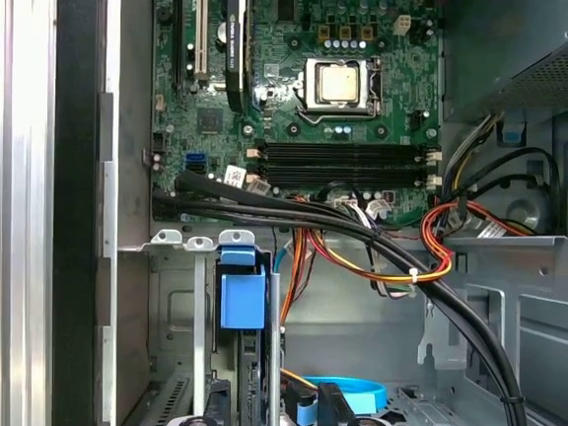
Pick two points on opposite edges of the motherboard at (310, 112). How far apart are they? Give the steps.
Physical span ≈ 24.6 cm
Endpoints: (154, 112), (438, 112)
Span in the image = 438 − 154 = 284 px
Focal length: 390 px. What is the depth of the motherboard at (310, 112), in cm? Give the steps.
Distance from the camera = focal length × physical span / span in the image = 390 × 24.6 / 284 = 33.8 cm
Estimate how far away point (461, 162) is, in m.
0.324
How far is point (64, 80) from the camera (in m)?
0.174
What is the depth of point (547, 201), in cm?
34.4
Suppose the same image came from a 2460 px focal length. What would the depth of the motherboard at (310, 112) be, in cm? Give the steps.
Distance from the camera = focal length × physical span / span in the image = 2460 × 24.6 / 284 = 213.1 cm
